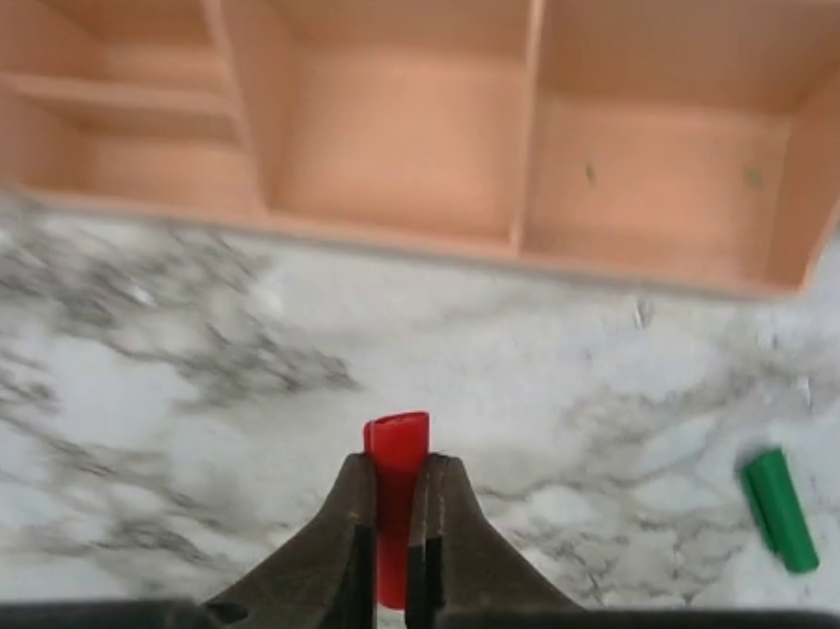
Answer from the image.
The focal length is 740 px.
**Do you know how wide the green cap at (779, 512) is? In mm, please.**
16 mm.

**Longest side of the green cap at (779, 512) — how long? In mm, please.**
42 mm.

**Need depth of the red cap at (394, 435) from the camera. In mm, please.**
136 mm.

